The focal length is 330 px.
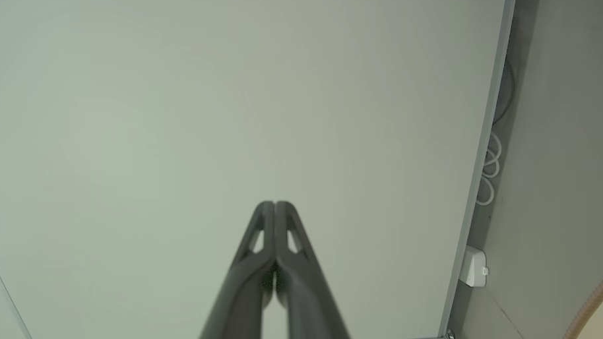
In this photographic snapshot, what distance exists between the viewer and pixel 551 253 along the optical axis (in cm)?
61.4

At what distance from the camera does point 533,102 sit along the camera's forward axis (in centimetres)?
65.7

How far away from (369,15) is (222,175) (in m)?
0.413

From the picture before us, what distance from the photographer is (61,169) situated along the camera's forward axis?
640 mm

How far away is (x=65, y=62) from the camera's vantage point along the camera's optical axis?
57.2 centimetres

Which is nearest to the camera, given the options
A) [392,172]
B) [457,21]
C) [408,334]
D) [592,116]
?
[592,116]

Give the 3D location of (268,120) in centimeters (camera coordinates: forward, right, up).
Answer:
(64.6, -6.7, 9.7)

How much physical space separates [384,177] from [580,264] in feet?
1.192

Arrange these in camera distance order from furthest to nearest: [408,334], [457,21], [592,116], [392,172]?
1. [408,334]
2. [392,172]
3. [457,21]
4. [592,116]

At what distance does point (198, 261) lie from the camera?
29.63 inches

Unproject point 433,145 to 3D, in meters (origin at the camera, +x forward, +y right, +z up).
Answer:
(0.694, 0.271, 0.049)

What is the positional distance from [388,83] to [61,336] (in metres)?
1.048

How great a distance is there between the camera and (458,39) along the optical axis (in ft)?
2.049

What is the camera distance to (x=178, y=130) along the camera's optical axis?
2.089ft

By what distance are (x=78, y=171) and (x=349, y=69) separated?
1.927 ft

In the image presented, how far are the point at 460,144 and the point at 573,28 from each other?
0.841 ft

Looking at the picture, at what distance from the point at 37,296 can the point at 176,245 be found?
412 millimetres

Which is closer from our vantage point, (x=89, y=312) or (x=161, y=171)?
(x=161, y=171)

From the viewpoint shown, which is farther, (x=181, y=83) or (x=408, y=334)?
(x=408, y=334)

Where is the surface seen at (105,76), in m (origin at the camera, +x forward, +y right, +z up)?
(0.588, -0.365, 0.175)

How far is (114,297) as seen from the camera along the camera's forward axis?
0.769m

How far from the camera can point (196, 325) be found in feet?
2.704

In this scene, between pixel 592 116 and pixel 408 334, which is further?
pixel 408 334
